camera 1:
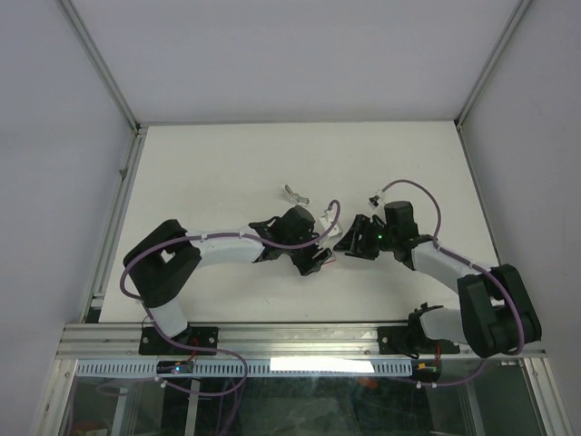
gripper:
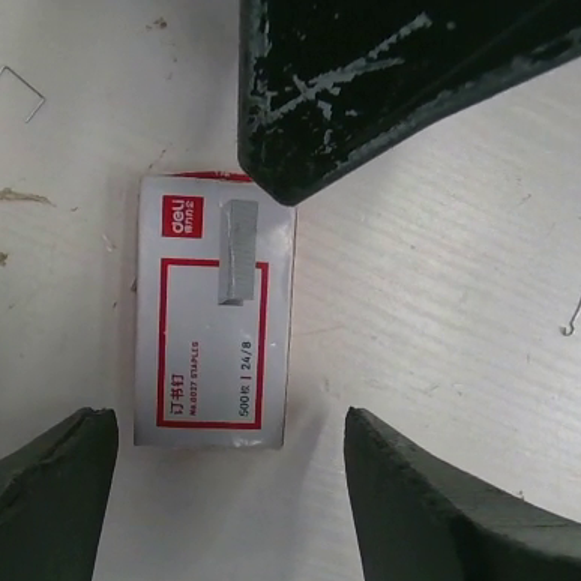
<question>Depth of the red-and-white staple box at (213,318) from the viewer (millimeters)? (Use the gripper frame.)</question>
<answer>roughly 148 millimetres</answer>
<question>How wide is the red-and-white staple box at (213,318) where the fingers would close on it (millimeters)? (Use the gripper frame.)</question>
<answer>roughly 38 millimetres</answer>
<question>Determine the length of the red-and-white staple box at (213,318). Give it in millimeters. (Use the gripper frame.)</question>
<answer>roughly 69 millimetres</answer>
